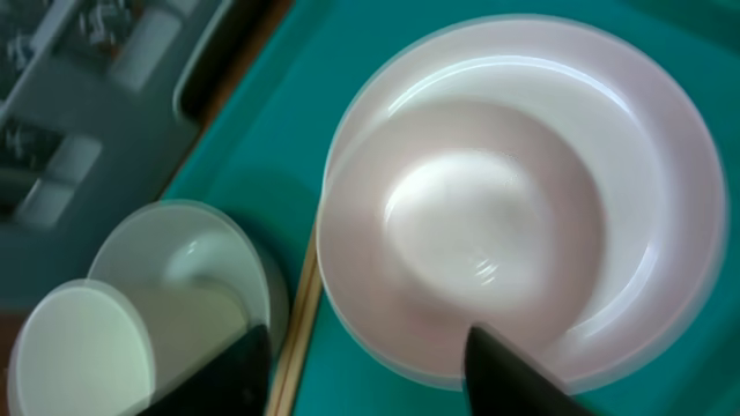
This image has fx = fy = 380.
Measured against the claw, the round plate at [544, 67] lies right.
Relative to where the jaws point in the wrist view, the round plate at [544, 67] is 56 mm up.
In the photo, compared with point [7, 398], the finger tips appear higher.
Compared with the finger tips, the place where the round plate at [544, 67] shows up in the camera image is higher.
